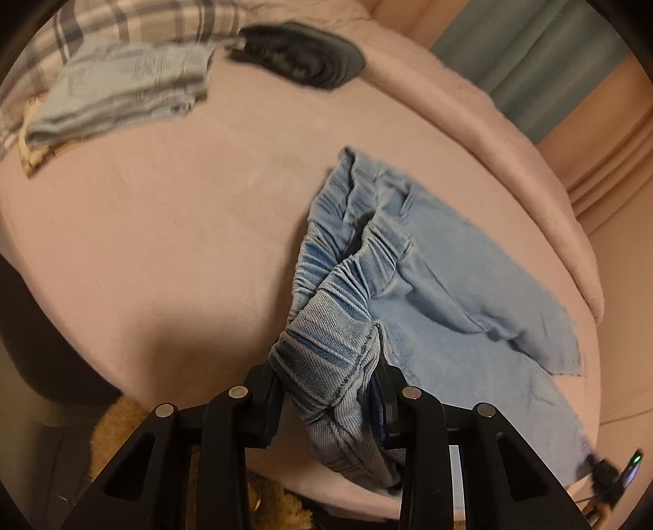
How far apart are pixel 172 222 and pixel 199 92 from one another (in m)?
0.17

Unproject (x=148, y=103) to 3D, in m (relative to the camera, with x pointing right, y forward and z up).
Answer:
(-0.179, 0.173, 0.167)

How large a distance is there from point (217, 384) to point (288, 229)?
4.62 inches

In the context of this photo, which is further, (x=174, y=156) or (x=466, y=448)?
(x=174, y=156)

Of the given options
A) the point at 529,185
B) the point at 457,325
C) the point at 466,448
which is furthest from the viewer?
the point at 529,185

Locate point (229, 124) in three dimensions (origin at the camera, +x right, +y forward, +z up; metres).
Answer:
(-0.100, 0.224, 0.148)

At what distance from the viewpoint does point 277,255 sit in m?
0.17

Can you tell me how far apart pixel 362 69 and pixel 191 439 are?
60.8cm

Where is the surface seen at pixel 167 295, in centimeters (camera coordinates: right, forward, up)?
(-9.5, 13.1, -1.7)

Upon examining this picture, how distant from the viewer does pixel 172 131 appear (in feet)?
0.63

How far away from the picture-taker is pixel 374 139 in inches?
12.36

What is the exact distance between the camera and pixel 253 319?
0.15 metres

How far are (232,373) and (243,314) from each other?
36 mm

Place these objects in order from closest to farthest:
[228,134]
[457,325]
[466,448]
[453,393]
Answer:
[466,448] → [453,393] → [457,325] → [228,134]

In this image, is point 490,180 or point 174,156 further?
point 490,180

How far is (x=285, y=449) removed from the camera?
0.12m

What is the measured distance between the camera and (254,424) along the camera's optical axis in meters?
0.06

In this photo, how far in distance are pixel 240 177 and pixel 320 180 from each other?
0.244ft

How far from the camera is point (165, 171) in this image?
6.66 inches

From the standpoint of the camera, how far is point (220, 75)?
27.6cm

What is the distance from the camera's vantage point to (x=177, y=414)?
6.1 centimetres

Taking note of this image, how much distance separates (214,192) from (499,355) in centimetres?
29.8

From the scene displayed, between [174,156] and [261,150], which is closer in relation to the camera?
[174,156]
